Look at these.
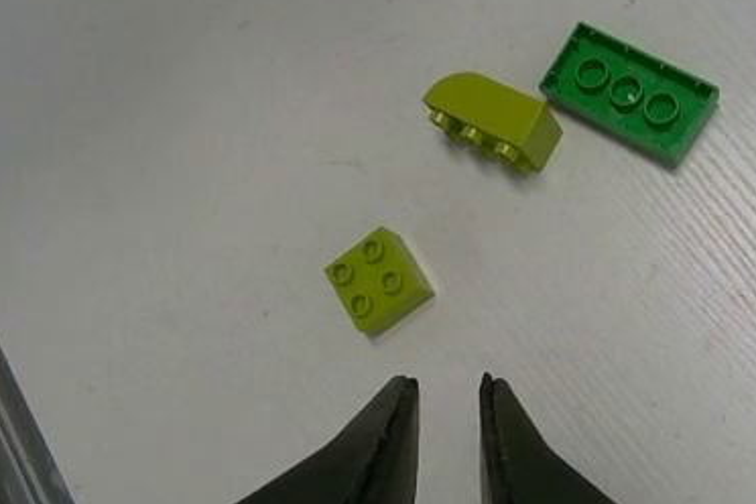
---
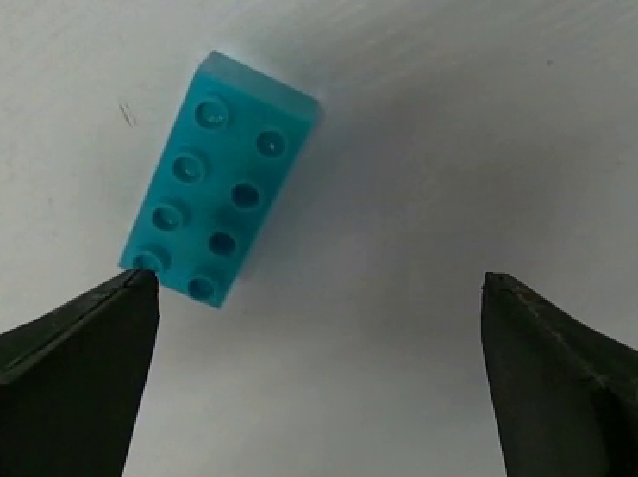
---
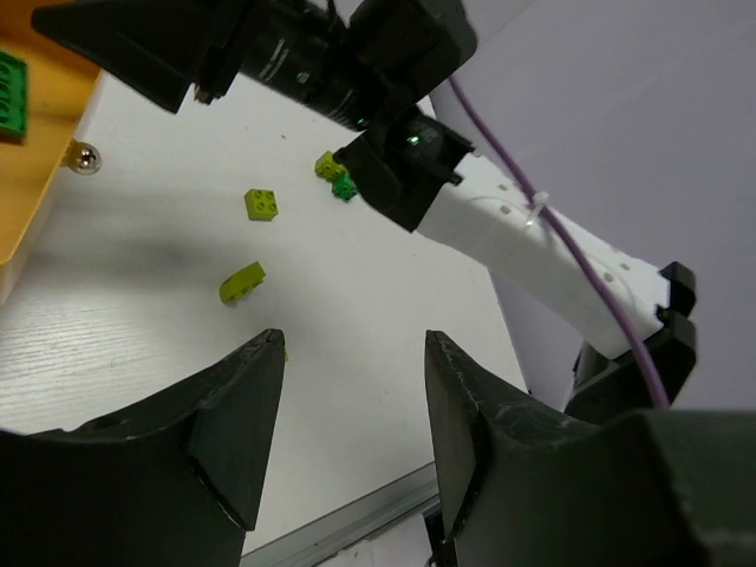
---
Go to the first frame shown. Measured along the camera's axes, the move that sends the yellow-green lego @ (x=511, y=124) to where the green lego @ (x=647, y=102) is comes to 5.3 centimetres to the right, 1.0 centimetres up and 0.6 centimetres forward.
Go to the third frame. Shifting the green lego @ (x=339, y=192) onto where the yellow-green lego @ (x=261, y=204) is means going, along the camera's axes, 8.8 centimetres to the left, 3.6 centimetres down and 10.7 centimetres back.
